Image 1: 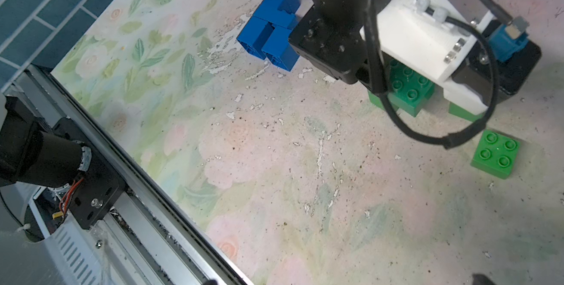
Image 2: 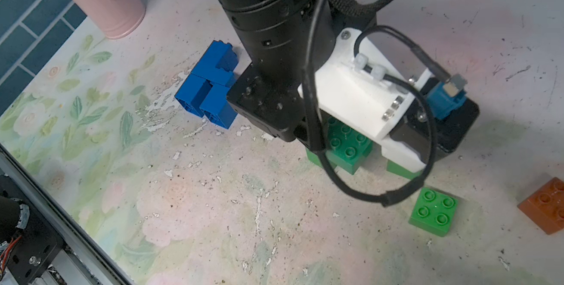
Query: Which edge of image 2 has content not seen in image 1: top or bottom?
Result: Top
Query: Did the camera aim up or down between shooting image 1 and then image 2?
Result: Up
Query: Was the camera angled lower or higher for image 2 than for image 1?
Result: Higher
